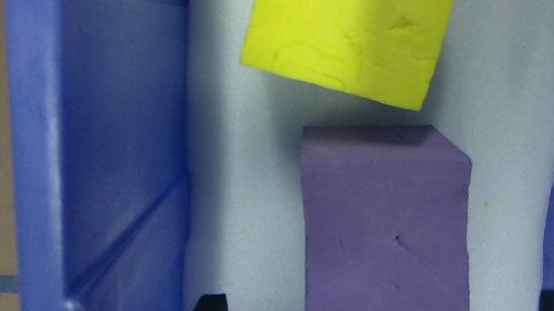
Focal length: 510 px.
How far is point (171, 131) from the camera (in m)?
0.203
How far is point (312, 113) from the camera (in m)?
0.226
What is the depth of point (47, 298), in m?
0.126
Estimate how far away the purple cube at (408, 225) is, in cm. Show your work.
Actual size ≈ 5.5 cm
Edges: (306, 227), (467, 225)
Size in pixels = √((467 − 306)² + (227 − 225)²) = 161 px
Distance from the camera = focal length × actual size / size in pixels = 510 × 5.5 / 161 = 17.4 cm
